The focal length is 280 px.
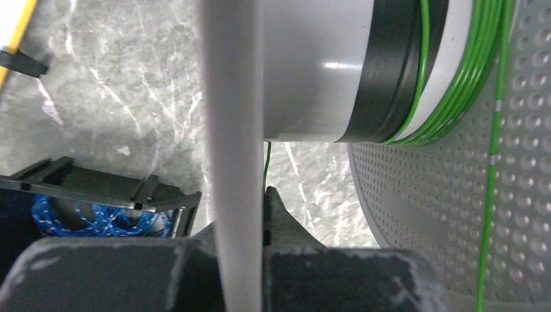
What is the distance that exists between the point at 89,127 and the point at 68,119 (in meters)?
0.021

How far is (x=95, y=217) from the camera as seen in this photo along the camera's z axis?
1.031 feet

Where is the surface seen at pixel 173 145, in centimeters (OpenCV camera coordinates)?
(-11.8, -1.4, 32.5)

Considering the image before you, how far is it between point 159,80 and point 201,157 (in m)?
0.097

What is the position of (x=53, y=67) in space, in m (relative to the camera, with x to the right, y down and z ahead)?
(-0.222, -0.090, 0.278)

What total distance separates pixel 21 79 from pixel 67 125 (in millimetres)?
57

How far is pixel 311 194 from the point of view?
0.382 metres

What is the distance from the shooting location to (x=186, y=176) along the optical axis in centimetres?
33.8

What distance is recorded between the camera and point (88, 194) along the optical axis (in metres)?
0.244

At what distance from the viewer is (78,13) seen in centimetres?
27.0

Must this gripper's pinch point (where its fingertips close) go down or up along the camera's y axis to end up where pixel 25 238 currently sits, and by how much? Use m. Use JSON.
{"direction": "down", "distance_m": 0.066}

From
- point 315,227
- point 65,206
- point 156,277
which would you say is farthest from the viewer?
point 315,227

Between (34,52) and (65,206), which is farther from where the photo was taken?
(65,206)

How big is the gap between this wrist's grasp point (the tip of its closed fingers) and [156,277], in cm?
11.8

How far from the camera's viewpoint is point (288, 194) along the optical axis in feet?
1.229

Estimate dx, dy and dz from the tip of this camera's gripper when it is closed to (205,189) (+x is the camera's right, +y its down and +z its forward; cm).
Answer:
(-8.0, 2.2, 19.9)

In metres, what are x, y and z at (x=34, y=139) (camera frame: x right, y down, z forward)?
(-0.254, -0.019, 0.292)

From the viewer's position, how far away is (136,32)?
0.285m

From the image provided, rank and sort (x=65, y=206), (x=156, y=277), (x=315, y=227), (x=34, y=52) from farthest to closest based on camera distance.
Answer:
(x=315, y=227)
(x=65, y=206)
(x=34, y=52)
(x=156, y=277)

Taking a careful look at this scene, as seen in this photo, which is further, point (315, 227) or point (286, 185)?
point (315, 227)

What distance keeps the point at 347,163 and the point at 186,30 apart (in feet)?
0.831

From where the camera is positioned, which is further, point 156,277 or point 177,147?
point 177,147

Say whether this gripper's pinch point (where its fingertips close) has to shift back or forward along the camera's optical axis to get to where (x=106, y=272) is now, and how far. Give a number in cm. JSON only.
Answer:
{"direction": "back", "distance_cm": 11.7}

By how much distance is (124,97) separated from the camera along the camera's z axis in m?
0.300

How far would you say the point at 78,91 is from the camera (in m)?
0.289

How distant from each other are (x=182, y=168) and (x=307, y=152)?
0.156 meters

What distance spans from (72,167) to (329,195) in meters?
0.311
